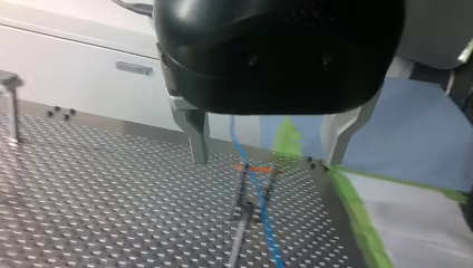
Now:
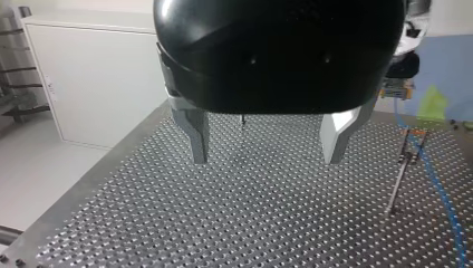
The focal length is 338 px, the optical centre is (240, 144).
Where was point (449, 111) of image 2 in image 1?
[304, 147]
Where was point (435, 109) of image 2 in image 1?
[291, 144]
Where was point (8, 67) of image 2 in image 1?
out of view
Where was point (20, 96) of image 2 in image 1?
out of view
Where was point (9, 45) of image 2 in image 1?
out of view
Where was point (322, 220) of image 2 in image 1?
out of view
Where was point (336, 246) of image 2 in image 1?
out of view
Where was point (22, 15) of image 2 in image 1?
out of view
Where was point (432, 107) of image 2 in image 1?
[288, 141]
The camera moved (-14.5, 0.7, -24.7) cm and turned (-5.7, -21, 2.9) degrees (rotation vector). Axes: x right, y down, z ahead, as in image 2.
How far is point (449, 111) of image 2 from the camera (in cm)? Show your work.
Same point in image 1: (304, 147)
Lens distortion: small
With the camera's turn undone = (304, 147) rotated by (5.7, 21, -2.9) degrees = (449, 103)
Parallax in y = 103 - 111 = -8 px, too small to triangulate
Estimated depth ≈ 103.0 cm
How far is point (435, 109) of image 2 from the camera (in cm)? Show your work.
Same point in image 1: (291, 144)
Lens distortion: small
With the camera's turn undone = (291, 144) rotated by (5.7, 21, -2.9) degrees = (432, 101)
Parallax in y = 101 - 109 = -8 px, too small to triangulate
Estimated depth ≈ 91.8 cm
